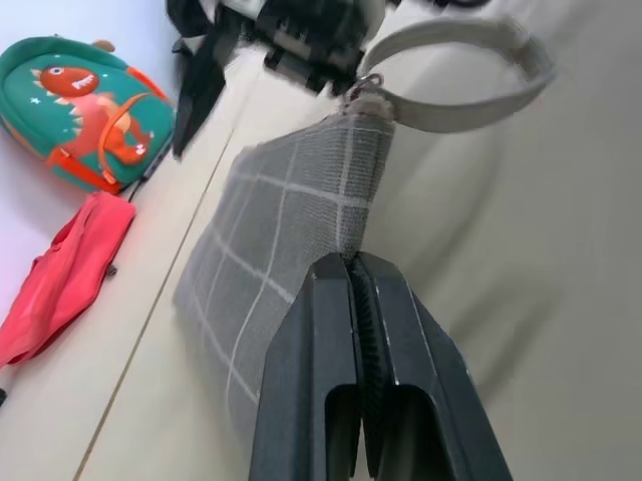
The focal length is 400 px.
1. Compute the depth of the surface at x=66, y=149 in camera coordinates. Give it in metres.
Seen from the camera, the surface at x=66, y=149 lies at a depth of 0.621 metres.
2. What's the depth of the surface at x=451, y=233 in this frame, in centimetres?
The estimated depth of the surface at x=451, y=233 from the camera is 16.8 centimetres.
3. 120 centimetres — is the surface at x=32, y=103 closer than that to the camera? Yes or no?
yes
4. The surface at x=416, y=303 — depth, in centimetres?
The z-distance from the camera to the surface at x=416, y=303 is 7.1 centimetres.
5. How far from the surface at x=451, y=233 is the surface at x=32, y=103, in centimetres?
Between the surface at x=32, y=103 and the surface at x=451, y=233, the distance is 70.5 centimetres.
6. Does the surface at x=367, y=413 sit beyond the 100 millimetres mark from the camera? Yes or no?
no
